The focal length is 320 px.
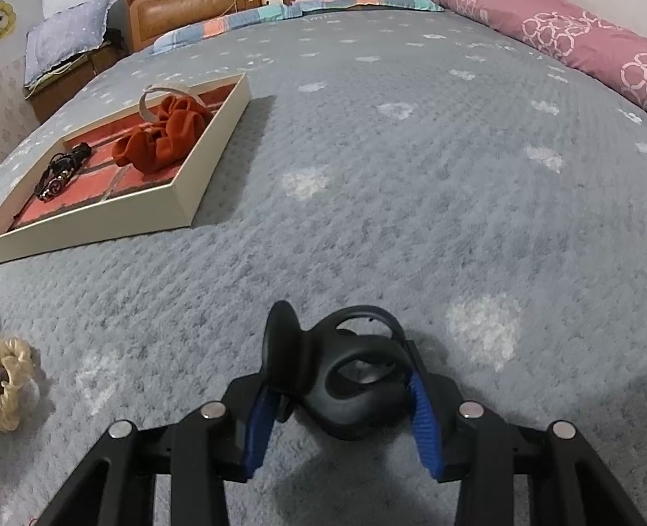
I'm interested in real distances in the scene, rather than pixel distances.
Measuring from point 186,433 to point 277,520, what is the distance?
6.0 centimetres

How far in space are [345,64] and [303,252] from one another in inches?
14.95

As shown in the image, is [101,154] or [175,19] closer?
[101,154]

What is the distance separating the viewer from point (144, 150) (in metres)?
0.241

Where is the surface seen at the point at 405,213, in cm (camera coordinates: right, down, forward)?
(4.7, -2.9, 18.1)

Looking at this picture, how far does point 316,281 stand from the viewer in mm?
159

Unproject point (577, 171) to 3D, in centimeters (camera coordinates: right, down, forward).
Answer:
(20.1, -7.4, 19.2)

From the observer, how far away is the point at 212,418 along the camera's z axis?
0.070m

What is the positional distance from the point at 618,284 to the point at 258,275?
20.1 cm

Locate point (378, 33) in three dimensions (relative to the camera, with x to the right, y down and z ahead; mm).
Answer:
(118, -528, 604)

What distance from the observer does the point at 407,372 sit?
9.4 cm

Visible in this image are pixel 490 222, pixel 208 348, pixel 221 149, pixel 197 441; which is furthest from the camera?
pixel 221 149

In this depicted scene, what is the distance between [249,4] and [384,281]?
1.772 m

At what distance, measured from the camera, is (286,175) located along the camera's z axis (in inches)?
8.84

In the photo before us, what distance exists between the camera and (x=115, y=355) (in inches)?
5.67

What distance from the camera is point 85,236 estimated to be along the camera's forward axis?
7.97 inches

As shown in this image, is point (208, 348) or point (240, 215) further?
point (240, 215)

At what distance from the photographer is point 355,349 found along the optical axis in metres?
0.095

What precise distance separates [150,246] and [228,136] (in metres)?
0.133

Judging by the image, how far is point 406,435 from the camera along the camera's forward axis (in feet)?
0.343

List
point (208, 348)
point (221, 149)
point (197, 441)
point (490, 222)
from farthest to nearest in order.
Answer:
point (221, 149), point (490, 222), point (208, 348), point (197, 441)

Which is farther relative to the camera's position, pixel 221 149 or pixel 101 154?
pixel 101 154

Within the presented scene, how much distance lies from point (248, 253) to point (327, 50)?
50.8cm
